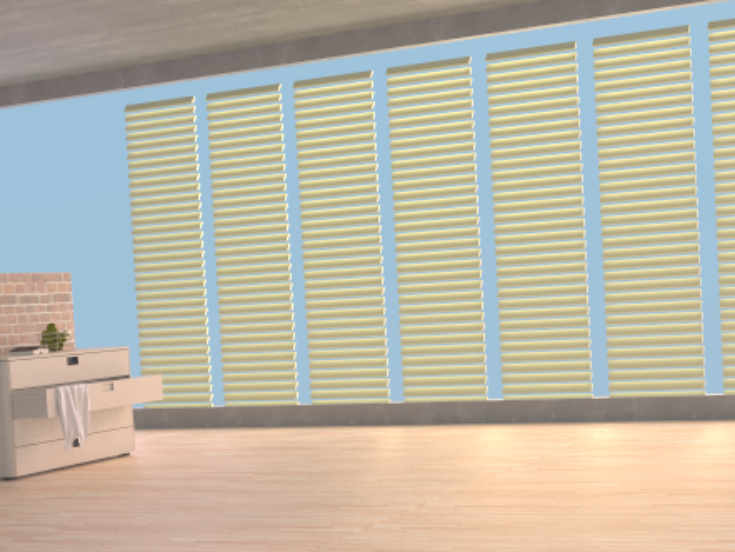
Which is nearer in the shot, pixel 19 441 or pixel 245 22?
pixel 19 441

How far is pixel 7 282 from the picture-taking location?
7.94 meters

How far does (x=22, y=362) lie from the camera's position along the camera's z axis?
726 centimetres

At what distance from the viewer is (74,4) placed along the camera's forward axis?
7.93m

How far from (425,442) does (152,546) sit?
3327 millimetres

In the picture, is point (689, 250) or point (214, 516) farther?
point (689, 250)

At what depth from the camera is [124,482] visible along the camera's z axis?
683cm

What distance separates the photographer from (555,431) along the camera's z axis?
8383mm

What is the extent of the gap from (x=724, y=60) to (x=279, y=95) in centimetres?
275

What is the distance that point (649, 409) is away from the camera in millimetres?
8733

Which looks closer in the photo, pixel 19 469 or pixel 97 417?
pixel 19 469

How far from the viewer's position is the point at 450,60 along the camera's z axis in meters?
9.23

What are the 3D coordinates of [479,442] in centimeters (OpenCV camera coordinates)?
(59, 89, 793)

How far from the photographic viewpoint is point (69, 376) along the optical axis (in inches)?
301

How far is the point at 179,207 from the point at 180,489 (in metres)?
3.79

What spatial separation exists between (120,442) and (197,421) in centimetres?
184

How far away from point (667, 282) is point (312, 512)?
3.80 meters

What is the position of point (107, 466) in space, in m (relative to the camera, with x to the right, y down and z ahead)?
(-1.36, 1.00, 7.64)

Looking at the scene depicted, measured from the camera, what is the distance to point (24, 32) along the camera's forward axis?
28.2 ft

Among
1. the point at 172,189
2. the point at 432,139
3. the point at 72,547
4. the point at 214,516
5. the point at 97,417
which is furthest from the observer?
the point at 172,189

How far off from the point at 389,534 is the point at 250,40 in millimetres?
5147

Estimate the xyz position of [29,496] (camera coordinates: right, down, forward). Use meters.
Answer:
(-1.51, 0.98, 6.48)

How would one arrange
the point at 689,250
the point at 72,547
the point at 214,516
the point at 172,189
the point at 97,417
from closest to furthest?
the point at 72,547 → the point at 214,516 → the point at 97,417 → the point at 689,250 → the point at 172,189
